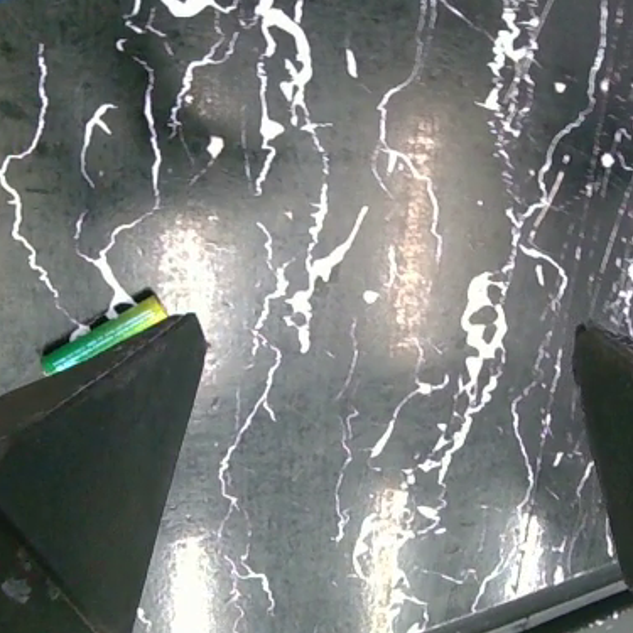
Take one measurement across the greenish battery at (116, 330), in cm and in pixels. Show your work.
True size ~ 4.2 cm
Edges: (44, 371), (160, 306)
Apparent size = sqrt((160 - 44)**2 + (371 - 306)**2) = 133 px
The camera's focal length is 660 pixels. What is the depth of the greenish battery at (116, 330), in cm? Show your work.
Distance = focal length * true size / apparent size = 660 * 4.2 / 133 = 20.8 cm
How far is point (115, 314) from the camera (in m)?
0.232
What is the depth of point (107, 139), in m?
0.215
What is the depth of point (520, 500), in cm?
35.9
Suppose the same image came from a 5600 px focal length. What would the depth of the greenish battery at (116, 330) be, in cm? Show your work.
Distance = focal length * true size / apparent size = 5600 * 4.2 / 133 = 176.8 cm
